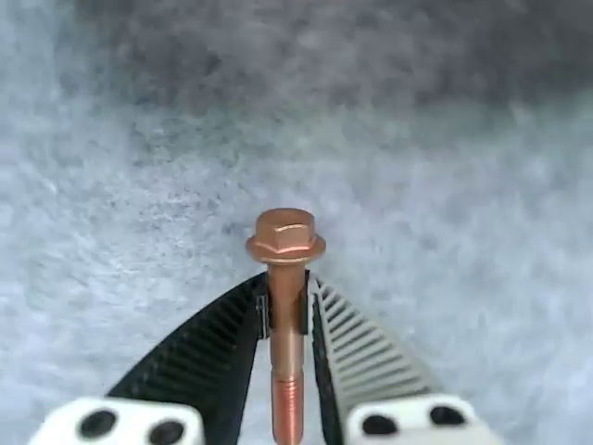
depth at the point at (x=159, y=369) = 3 inches.
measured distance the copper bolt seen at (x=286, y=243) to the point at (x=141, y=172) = 2 inches.
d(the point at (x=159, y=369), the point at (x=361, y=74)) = 3 inches.
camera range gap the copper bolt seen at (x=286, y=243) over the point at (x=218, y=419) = 1 inch.
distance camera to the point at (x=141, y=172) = 5 inches.
